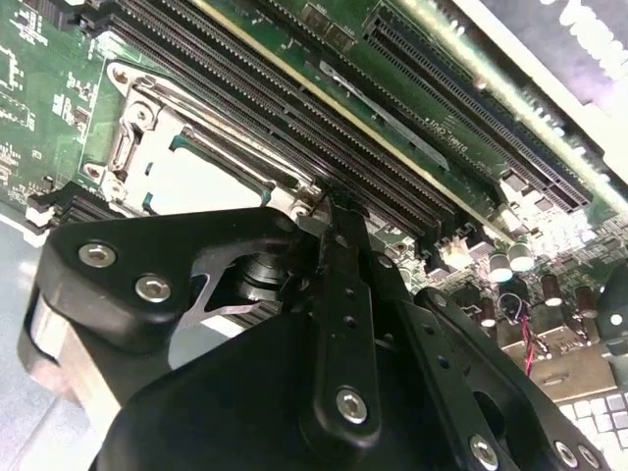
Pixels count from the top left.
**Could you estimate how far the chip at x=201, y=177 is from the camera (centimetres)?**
about 15.2 centimetres

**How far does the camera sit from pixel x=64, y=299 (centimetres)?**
about 6.7 centimetres

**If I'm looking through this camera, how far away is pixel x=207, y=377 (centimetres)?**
about 6.3 centimetres

